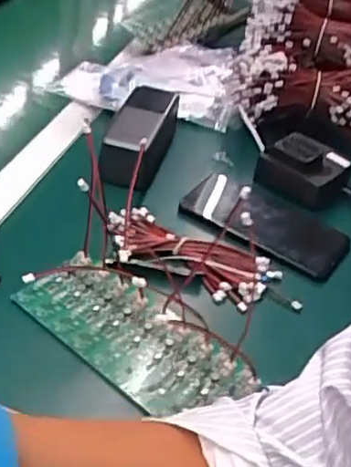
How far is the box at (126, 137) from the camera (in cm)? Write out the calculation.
Opposite edges: (159, 89), (117, 185)
True size ~ 11.6 cm
Size in the image = sqrt((159 - 117)**2 + (185 - 89)**2) = 105 px
Focal length ~ 630 px
Depth = focal length * true size / size in the image = 630 * 11.6 / 105 = 69.6 cm
